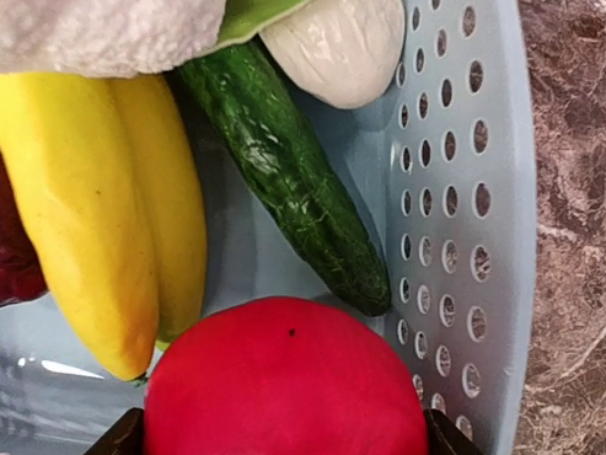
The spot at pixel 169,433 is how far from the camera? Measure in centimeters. That's 6.6 centimeters.
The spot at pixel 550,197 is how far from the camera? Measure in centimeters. That's 17.2 centimeters.
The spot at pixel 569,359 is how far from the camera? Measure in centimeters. That's 17.7 centimeters.
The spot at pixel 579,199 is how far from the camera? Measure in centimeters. That's 17.4 centimeters.
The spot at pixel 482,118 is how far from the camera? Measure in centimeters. That's 9.2 centimeters.
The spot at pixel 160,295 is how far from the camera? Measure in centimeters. That's 10.4 centimeters.
